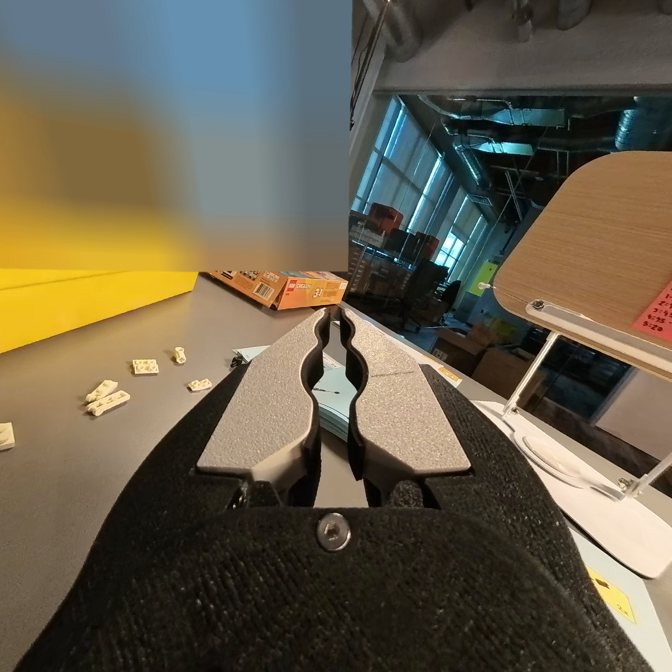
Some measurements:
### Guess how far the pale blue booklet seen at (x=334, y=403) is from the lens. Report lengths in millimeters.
258 mm

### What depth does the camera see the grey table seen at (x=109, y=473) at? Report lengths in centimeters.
15.0 cm

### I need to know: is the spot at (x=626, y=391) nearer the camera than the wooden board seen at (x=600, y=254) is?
No

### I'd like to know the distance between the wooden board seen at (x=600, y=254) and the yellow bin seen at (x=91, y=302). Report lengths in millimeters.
536 mm

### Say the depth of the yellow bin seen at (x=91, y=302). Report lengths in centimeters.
24.7 cm

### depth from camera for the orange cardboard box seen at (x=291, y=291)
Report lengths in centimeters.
47.9 cm

